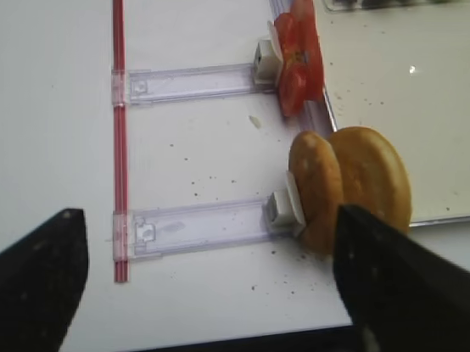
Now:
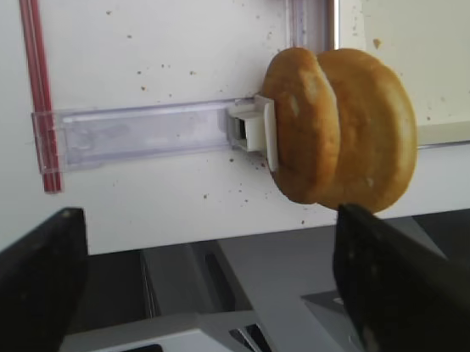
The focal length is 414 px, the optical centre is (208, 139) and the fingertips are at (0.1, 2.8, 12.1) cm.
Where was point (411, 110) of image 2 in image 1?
[390, 145]
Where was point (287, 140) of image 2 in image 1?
[306, 194]
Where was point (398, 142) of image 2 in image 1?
[387, 167]
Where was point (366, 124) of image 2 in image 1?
[364, 169]
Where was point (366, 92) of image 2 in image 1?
[357, 146]
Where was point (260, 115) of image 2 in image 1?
[284, 187]
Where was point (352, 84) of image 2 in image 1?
[347, 147]
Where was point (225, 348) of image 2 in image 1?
out of view
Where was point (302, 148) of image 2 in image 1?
[315, 190]
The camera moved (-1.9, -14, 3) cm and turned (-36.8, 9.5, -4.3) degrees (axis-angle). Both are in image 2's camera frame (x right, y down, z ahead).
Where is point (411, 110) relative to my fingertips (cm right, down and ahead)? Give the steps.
Same point in image 1: (390, 145)
Lens distortion: small
With the camera's turn undone = (390, 145) rotated by (36.8, -9.5, 4.3) degrees = (350, -137)
Parallax in y = -137 - 110 = -247 px
Pixels from centre = -137 - 139 = -276 px
Depth = (focal length * move down - pixels from centre * move ahead) / parallax = (414 * (-14) - (-276) * 3) / (-247) = (-5796 - (-828)) / (-247) = -4968 / (-247) = 20.1 cm
Right of the camera ~ 9.7 cm
Down from the camera ~ -1.4 cm
Offset = (right, down, depth) - fingertips = (9.7, -1.4, 20.1) - (0.1, 2.8, 12.1) = (9.6, -4.2, 8.0) cm
Between the fingers? no
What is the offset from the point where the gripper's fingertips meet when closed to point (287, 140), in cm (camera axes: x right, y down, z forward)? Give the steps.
Same point in image 1: (306, 194)
Lens distortion: small
With the camera's turn undone = (306, 194) rotated by (36.8, -9.5, 4.3) degrees = (247, -85)
Parallax in y = -85 - 140 = -225 px
Pixels from centre = -85 - 139 = -224 px
Depth = (focal length * move down - pixels from centre * move ahead) / parallax = (414 * (-14) - (-224) * 3) / (-225) = (-5796 - (-672)) / (-225) = -5124 / (-225) = 22.8 cm
Right of the camera = (x - centre x) * depth / focal length = (287 - 208) * 22.8 / 414 = 4.4 cm
Down from the camera = (y - centre y) * depth / focal length = (140 - 139) * 22.8 / 414 = 0.1 cm
Offset = (right, down, depth) - fingertips = (4.4, 0.1, 22.8) - (0.1, 2.8, 12.1) = (4.3, -2.7, 10.7) cm
Between the fingers? no
